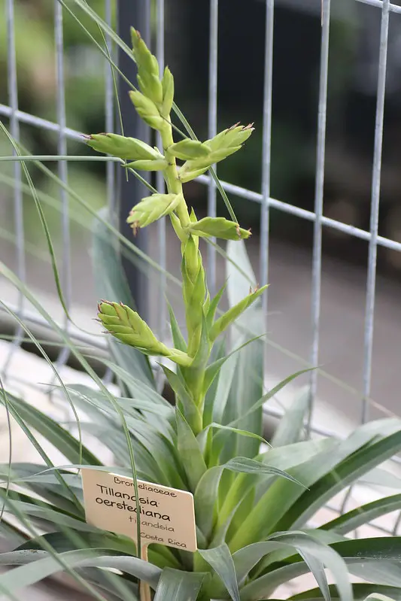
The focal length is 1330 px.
Which object lies further away from the lens, the green leaf at column 247, row 356 or the flower stalk at column 183, row 228?
=> the green leaf
Along whichever side is longest, how long is the flower stalk at column 183, row 228? Give it in millimeters. Roughly is fine.
=> about 307 mm
